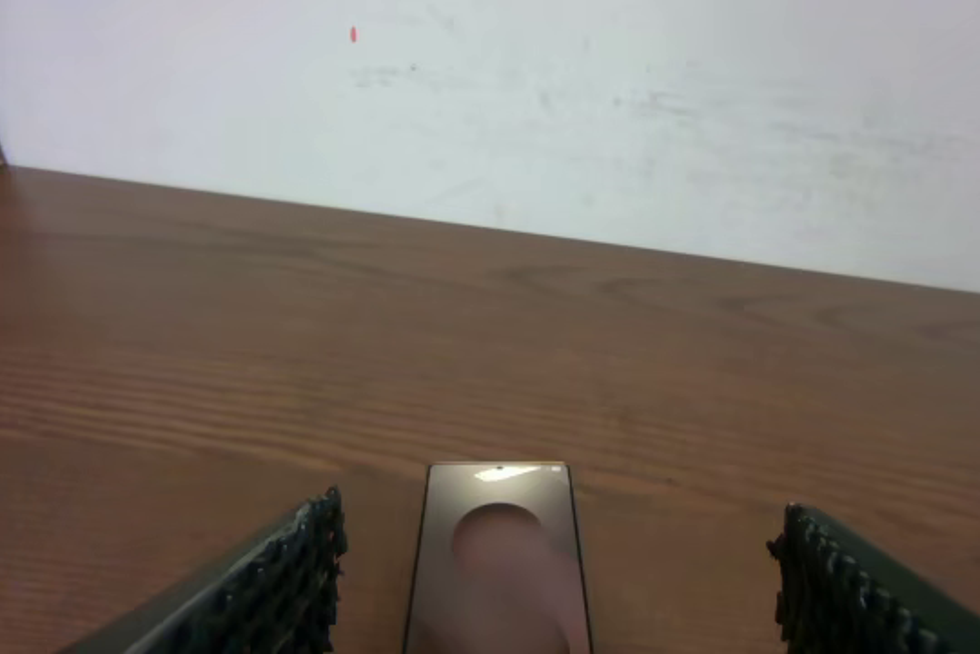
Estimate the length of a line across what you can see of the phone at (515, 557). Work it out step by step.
Real size ≈ 7.8 cm
Edges: (416, 557), (579, 557)
Size in pixels = 579 - 416 = 163 px
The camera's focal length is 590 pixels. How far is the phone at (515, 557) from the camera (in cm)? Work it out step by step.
Depth = focal length · real size / size in pixels = 590 · 7.8 / 163 = 28.2 cm
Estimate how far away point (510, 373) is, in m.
0.409
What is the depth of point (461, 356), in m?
0.418
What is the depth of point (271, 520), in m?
0.282
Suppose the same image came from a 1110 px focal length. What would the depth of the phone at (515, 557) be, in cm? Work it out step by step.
Depth = focal length · real size / size in pixels = 1110 · 7.8 / 163 = 53.1 cm
